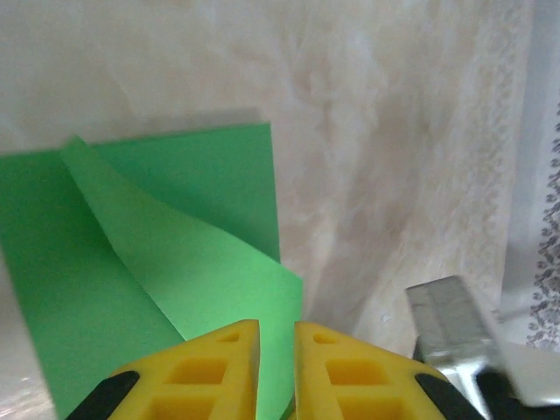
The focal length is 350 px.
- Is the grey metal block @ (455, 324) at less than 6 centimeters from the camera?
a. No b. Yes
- a.
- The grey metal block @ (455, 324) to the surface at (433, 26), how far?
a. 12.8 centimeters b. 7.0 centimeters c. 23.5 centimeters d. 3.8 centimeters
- c.
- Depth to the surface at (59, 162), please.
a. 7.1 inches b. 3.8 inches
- b.
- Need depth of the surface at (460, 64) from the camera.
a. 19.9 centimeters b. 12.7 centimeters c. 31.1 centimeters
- c.
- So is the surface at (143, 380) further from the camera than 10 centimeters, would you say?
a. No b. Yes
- a.
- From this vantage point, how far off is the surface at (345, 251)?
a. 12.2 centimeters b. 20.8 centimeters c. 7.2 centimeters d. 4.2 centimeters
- b.
